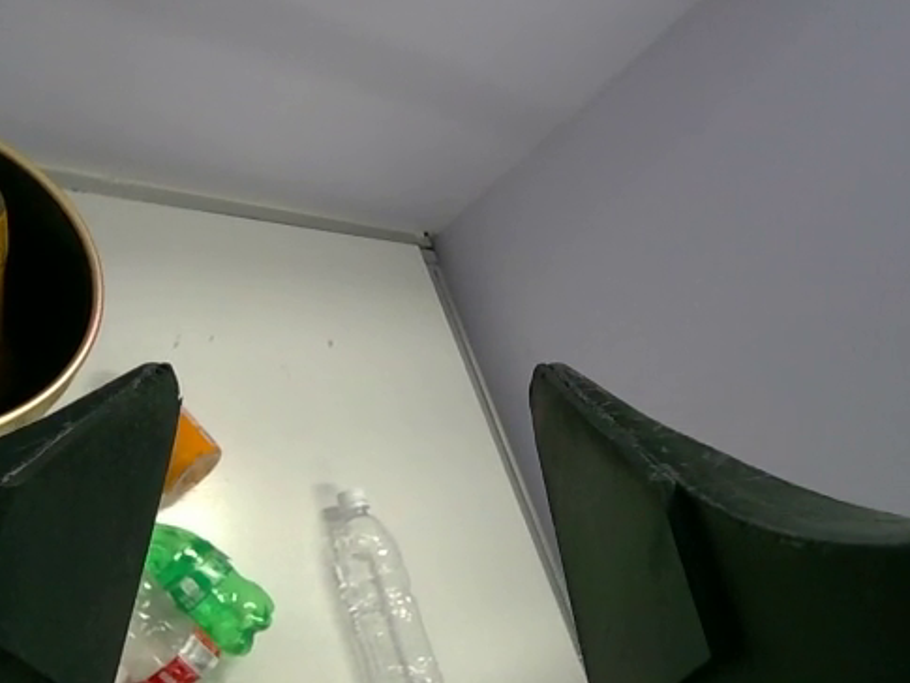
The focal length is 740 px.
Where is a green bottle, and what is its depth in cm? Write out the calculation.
Pixel: (227, 605)
Edge pixels: (182, 609), (229, 562)
Apparent size = sqrt((229 - 182)**2 + (609 - 562)**2) = 66 px
True size ~ 5.3 cm
Distance from the camera = focal length * true size / apparent size = 740 * 5.3 / 66 = 59.4 cm
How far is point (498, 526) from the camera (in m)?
0.939
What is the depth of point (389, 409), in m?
0.931
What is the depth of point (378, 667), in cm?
71.9
